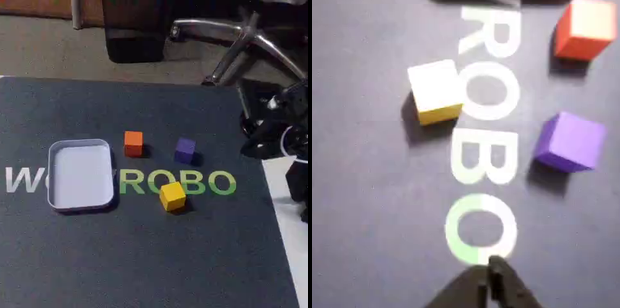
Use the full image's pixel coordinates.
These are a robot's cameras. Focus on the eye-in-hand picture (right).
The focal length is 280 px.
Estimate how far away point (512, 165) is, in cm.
17.8
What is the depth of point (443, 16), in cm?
18.4
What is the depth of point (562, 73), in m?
0.190
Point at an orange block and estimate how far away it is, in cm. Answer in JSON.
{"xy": [585, 28], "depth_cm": 17.1}
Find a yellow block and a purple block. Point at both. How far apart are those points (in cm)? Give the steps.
Yellow block: pixel (434, 91), depth ≈ 15.2 cm
Purple block: pixel (570, 141), depth ≈ 15.8 cm
Difference across the image ≈ 8.1 cm
Depth difference = 15.8 − 15.2 = 0.6 cm
Distance = √(difference across the image² + depth difference²) = √(8.1² + 0.6²) = 8.1 cm
